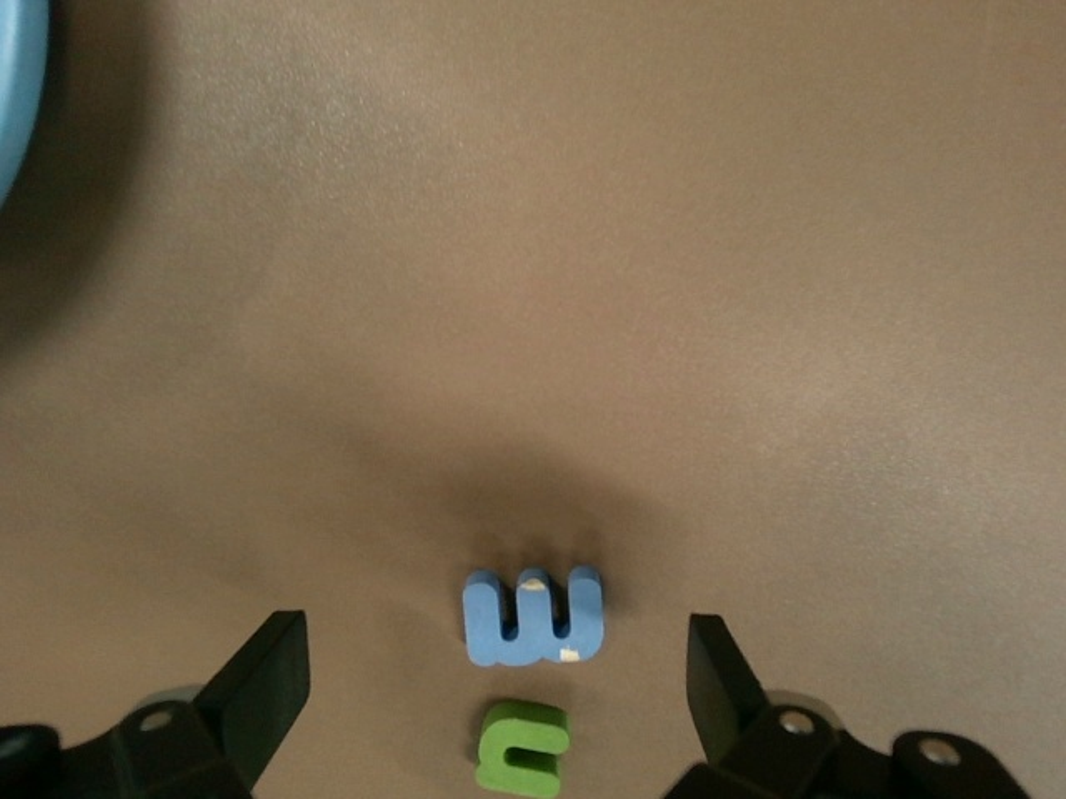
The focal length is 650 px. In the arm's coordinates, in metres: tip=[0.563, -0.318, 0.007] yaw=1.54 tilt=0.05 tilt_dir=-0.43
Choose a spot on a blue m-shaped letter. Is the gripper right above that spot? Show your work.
Blue m-shaped letter: pixel (535, 636)
Where the gripper would land: (500, 636)
Offset right in the picture: about 0.010 m
Offset up in the picture: about -0.001 m
Picture right, in the arm's axes = (cos(yaw), sin(yaw)) = (cos(1.54), sin(1.54)) = (0.031, 1.000)
Picture up, in the arm's axes = (-sin(yaw), cos(yaw)) = (-1.000, 0.031)
Move = offset right * picture right + offset up * picture up = 0.010 * (0.031, 1.000) + (-0.001) * (-1.000, 0.031) = (0.001, 0.010) m
New position = tip + move = (0.563, -0.318) + (0.001, 0.010) = (0.564, -0.308) m
Distance to move = sqrt(0.001^2 + 0.010^2) = 0.010 m
Lined up (within 0.02 m)? 0.010 < 0.02, so yes
